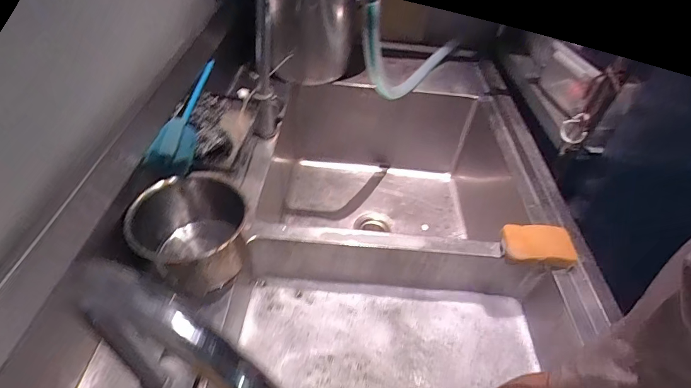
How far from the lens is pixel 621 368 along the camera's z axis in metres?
0.26

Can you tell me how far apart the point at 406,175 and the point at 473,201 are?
0.846 ft

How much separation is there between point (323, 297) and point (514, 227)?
14.33 inches

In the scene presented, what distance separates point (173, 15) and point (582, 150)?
0.90 m

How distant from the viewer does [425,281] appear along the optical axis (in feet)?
2.38

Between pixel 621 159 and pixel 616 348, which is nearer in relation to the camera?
pixel 616 348

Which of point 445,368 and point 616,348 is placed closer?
point 616,348

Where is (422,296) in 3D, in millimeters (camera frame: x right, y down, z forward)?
(148, 198, 717)

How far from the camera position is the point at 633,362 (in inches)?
9.88

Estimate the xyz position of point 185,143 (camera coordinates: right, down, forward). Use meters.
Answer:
(-0.244, -0.077, 0.569)

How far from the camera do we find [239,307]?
26.55 inches

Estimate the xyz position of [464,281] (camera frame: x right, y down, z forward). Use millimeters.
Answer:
(226, 167, 709)

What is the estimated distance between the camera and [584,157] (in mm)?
800

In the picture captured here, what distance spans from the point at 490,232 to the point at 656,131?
68.9 centimetres

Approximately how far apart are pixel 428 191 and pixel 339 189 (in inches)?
11.24

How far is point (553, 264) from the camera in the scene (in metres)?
0.62

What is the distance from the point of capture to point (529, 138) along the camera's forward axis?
0.87m

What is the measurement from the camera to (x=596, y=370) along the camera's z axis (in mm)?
274

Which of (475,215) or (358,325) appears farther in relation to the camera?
(475,215)

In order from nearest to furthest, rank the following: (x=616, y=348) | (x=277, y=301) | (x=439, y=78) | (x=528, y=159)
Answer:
(x=616, y=348)
(x=277, y=301)
(x=528, y=159)
(x=439, y=78)

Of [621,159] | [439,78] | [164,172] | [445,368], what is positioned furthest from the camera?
[439,78]

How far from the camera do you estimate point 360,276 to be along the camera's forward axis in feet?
2.40

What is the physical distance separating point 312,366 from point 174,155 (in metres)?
0.39
